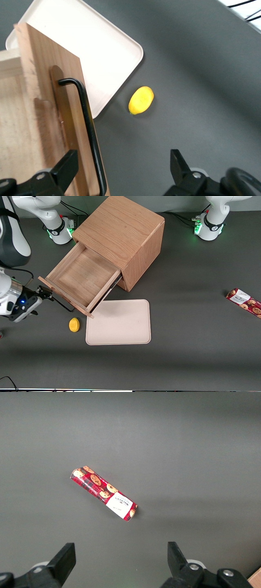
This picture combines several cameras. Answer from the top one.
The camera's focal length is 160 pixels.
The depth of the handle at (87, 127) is 20 cm.
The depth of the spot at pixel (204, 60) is 44 cm.
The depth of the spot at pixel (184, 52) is 45 cm.
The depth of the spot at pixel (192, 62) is 45 cm.
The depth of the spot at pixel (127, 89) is 47 cm.
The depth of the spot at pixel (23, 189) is 10 cm.
